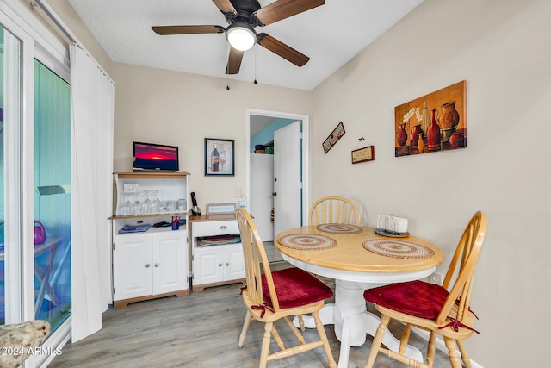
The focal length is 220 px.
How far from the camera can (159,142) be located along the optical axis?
8.43ft

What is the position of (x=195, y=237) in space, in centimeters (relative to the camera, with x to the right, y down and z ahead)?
(-88, 59, 242)

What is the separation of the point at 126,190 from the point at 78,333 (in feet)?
4.11

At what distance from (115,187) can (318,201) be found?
2197 millimetres

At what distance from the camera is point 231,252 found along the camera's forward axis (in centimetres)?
247

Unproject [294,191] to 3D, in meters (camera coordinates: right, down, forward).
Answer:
(0.29, 0.12, 3.45)

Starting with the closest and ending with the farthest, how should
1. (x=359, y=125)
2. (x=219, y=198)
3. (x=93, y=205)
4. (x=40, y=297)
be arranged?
1. (x=40, y=297)
2. (x=93, y=205)
3. (x=359, y=125)
4. (x=219, y=198)

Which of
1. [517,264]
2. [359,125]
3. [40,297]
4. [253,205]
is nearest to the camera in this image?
[517,264]

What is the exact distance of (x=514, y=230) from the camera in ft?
3.91

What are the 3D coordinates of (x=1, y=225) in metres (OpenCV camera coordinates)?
(-1.43, 0.22, 1.15)

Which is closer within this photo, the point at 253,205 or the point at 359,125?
the point at 359,125

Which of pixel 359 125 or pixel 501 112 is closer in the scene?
pixel 501 112

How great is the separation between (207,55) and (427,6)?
197 cm

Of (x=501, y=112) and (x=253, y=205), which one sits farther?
(x=253, y=205)

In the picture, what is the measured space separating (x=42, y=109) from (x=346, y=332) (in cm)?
241

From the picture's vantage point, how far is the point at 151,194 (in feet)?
8.16

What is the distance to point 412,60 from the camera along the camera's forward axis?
175 cm

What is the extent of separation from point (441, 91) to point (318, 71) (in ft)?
4.94

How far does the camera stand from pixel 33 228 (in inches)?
49.9

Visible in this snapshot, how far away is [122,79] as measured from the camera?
245 cm

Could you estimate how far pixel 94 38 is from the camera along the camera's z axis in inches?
79.1

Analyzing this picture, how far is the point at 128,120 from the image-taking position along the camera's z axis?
246 cm

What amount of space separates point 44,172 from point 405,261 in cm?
228
